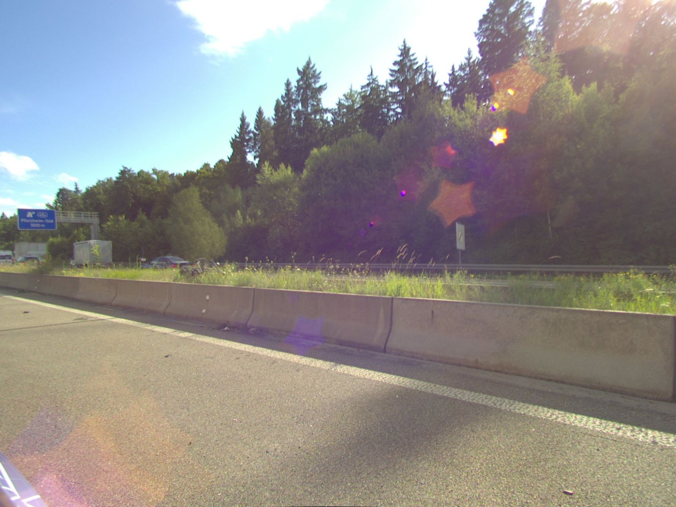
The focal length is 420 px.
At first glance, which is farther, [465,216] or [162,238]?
[162,238]

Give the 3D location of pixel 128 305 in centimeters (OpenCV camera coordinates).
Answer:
(-626, 152, 1249)

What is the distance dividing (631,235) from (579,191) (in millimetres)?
3443

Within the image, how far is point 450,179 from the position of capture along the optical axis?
27.4 metres

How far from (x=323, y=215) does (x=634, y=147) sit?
20958mm

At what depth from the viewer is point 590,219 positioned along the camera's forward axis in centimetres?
2364

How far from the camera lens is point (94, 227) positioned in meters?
68.0

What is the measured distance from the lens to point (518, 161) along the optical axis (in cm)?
2672

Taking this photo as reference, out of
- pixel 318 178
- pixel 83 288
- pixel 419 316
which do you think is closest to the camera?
pixel 419 316

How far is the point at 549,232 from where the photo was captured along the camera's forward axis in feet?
80.7

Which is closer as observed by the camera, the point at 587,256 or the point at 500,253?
the point at 587,256

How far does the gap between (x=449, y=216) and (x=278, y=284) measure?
25481mm

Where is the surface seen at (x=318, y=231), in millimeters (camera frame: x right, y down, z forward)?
(-1613, -1793, 34870)

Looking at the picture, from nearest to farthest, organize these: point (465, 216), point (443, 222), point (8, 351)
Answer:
point (8, 351) → point (465, 216) → point (443, 222)

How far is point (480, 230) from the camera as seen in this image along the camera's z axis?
30520mm

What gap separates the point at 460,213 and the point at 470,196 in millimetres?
3928

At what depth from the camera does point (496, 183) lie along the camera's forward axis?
86.1 feet

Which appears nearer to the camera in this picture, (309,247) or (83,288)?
(83,288)

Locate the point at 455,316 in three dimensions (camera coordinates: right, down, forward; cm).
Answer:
(165, 86, 597)

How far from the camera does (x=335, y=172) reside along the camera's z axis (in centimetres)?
3424

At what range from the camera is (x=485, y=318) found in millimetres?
5644

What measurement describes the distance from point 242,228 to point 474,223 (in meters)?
22.8

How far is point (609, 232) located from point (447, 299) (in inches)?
855
